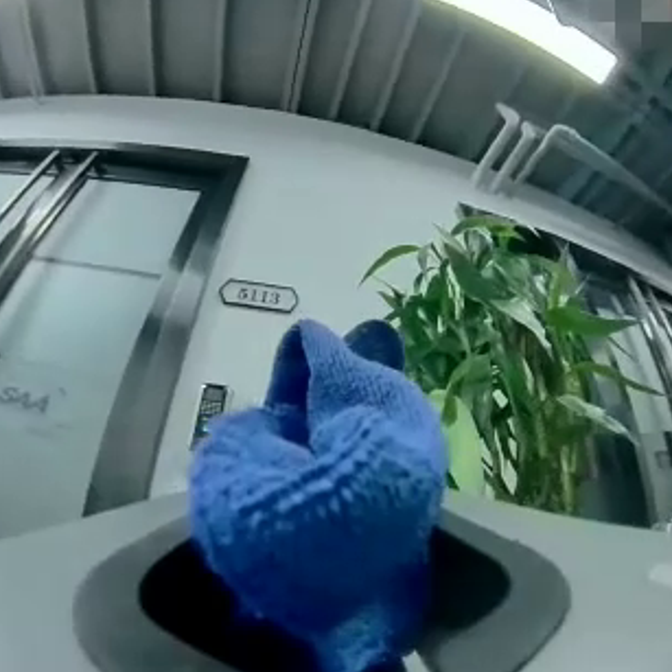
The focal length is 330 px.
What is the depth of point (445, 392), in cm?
47.3
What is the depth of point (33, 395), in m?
0.820
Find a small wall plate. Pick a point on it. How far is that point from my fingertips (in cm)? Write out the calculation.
Where the fingertips would meet: at (336, 471), depth ≈ 11.0 cm
Small wall plate: at (255, 296), depth ≈ 110.4 cm
Ahead = object depth − fingertip depth = 110.4 − 11.0 = 99.4 cm
Right of the fingertips ≈ -20.9 cm
Down from the fingertips ≈ -13.4 cm
Straight-line distance = √(ahead² + right² + down²) = √(99.4² + (-20.9)² + (-13.4)²) = 102.5 cm
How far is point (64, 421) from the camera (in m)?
0.803
